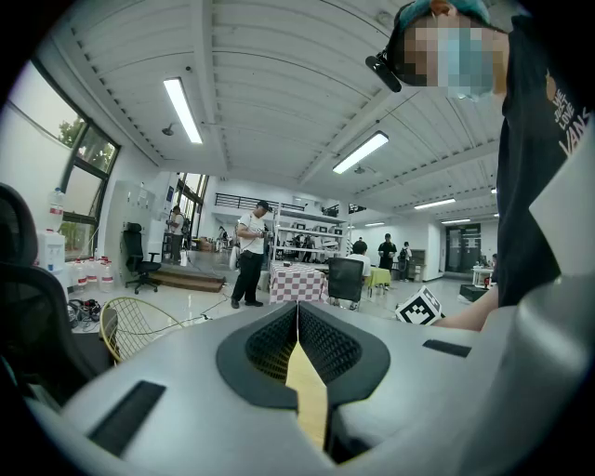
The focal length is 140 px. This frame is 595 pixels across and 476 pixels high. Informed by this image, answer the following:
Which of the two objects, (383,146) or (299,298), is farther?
(383,146)

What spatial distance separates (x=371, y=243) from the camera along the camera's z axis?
546.9 cm

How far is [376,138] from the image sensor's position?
1.54m

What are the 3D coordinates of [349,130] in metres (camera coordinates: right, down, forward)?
(0.750, -1.564, 1.731)

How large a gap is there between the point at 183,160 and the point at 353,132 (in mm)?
3948

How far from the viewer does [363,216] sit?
5.33m

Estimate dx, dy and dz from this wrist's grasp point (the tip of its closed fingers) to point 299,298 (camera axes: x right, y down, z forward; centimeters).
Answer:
(0.8, 72.1, 152.1)

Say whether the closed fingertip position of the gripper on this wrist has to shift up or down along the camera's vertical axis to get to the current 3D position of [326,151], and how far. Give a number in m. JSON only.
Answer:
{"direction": "up", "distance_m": 1.532}

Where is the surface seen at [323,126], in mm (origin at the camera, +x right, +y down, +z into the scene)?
(403, -1730, 1881)

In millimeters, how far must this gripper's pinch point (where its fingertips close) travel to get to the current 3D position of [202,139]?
2717

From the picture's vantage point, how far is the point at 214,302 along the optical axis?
6.601ft

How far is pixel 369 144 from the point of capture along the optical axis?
1689 mm

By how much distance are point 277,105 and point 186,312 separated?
10.345 ft

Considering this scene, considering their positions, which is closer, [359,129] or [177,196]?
[359,129]

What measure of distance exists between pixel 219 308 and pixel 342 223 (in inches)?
141.31

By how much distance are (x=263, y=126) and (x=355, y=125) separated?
145.1 centimetres

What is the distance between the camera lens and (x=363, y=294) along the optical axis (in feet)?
10.91

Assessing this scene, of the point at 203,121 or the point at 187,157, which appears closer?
the point at 203,121

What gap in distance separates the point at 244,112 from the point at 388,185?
12.132ft

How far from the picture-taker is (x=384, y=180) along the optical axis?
3.33 metres

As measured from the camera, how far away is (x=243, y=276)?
6.805ft

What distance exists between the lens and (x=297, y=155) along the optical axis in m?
2.76

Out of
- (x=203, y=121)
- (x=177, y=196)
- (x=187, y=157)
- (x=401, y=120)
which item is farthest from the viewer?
(x=177, y=196)

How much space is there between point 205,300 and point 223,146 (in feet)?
9.52

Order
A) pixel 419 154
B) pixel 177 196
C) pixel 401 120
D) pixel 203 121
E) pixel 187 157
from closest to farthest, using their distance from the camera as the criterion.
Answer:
pixel 401 120, pixel 203 121, pixel 419 154, pixel 187 157, pixel 177 196

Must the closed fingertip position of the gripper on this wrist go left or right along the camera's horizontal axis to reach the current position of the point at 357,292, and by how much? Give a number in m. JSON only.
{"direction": "right", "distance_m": 0.799}

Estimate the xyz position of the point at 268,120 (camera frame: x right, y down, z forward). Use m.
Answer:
(-0.473, -1.806, 1.805)
